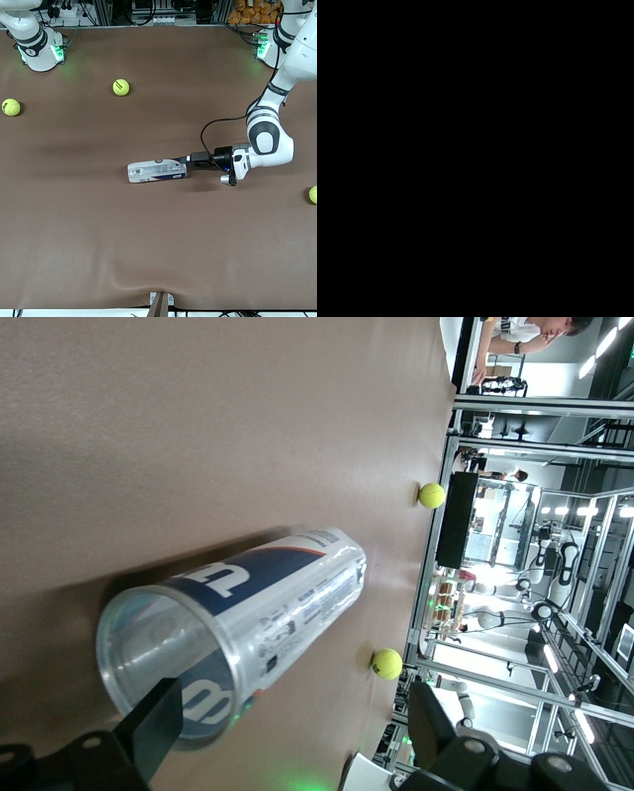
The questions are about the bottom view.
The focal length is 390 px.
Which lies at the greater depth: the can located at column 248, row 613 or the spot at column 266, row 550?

The spot at column 266, row 550 is deeper.

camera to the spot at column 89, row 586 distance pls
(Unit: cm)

I'd estimate 16.5 cm.

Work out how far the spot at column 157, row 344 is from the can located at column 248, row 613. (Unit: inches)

Just about 5.1 in.

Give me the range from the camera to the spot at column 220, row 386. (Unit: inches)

I'd estimate 8.6 in.

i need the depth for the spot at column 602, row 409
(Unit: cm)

Approximately 116.7 cm.

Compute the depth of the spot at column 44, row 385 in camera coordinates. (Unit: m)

The camera is 0.133 m from the spot at column 44, row 385.

